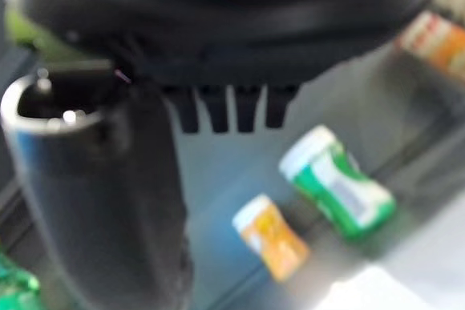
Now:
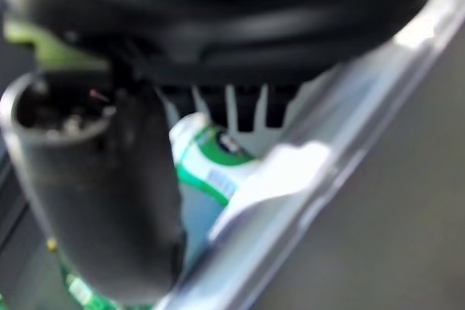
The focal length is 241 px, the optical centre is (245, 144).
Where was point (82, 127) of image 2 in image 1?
on the gripper
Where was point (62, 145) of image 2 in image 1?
on the gripper
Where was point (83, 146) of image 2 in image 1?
on the gripper
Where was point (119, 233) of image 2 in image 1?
on the gripper
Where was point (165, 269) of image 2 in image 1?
on the gripper
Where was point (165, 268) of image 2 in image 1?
on the gripper
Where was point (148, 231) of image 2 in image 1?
on the gripper
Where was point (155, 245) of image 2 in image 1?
on the gripper
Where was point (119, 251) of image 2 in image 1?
on the gripper
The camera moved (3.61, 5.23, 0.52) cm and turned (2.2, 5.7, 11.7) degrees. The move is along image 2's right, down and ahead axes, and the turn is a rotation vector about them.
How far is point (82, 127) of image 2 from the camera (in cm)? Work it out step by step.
In image 1: it moves with the camera, so can't triangulate
Estimated depth ≈ 5.0 cm
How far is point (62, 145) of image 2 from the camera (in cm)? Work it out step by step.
In image 1: it moves with the camera, so can't triangulate
Estimated depth ≈ 4.8 cm
